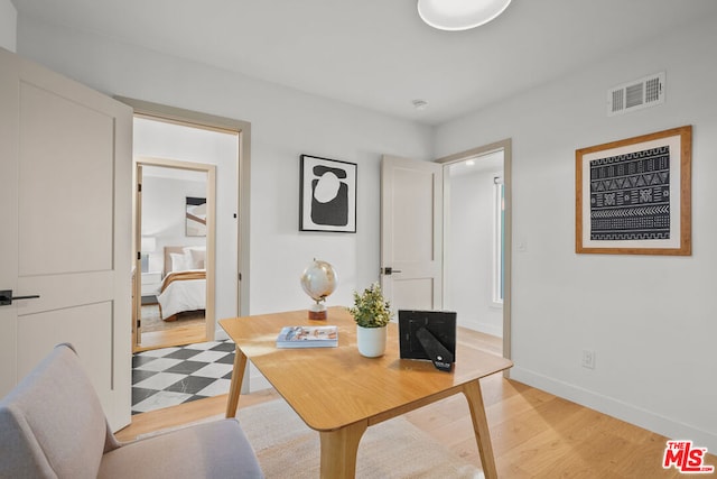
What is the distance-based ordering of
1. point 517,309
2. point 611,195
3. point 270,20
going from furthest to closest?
point 517,309 > point 611,195 > point 270,20

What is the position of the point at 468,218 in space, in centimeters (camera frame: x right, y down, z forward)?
(157, -30, 483)

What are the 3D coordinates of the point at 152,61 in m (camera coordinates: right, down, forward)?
(-1.41, -1.22, 2.32)

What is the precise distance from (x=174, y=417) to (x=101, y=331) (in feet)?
2.50

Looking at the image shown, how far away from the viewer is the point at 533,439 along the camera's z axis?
6.75 ft

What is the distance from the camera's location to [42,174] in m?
1.73

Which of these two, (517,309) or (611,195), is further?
(517,309)

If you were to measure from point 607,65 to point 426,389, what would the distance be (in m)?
2.64

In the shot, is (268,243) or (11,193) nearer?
(11,193)

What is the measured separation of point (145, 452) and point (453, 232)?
4544 mm

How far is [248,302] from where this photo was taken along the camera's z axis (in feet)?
8.70

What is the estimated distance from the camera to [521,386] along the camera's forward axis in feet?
9.25

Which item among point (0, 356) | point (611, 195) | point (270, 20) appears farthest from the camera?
point (611, 195)

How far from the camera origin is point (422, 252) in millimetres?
3559

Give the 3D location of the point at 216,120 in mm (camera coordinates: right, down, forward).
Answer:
(-1058, -887, 2525)

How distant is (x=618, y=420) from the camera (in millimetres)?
2293

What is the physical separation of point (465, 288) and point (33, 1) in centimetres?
492

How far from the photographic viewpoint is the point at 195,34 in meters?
2.13

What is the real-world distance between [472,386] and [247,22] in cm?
226

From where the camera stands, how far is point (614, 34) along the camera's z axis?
2094mm

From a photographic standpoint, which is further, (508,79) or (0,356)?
(508,79)

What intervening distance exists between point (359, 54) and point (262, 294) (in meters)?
1.93

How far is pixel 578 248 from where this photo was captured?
254cm
